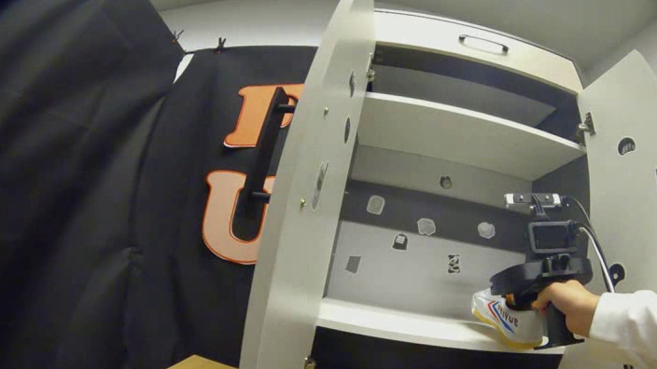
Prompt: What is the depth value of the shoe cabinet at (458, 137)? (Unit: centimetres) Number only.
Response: 60

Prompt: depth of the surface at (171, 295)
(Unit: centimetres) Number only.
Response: 86

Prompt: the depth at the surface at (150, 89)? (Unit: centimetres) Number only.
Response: 87

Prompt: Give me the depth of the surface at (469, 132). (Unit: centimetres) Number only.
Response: 56

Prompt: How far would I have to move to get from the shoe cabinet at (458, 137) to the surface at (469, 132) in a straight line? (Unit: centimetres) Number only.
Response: 4

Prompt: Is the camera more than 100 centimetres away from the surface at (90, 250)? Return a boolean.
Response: False

